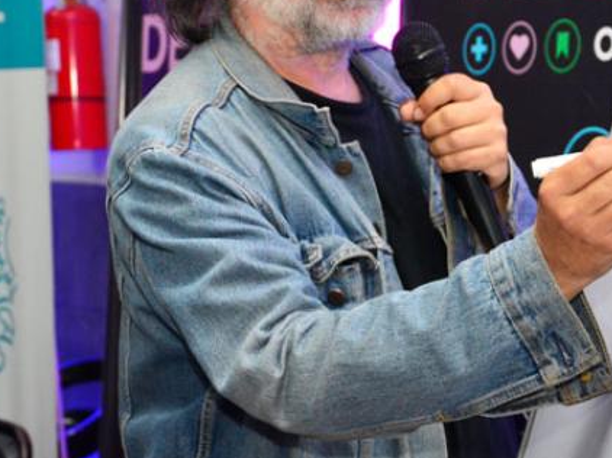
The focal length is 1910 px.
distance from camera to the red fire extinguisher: 4.06 m
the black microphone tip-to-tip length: 0.23 m
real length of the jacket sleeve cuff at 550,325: 0.14 m
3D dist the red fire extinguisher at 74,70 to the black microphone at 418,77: 2.26 m
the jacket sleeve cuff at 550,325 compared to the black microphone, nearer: the jacket sleeve cuff
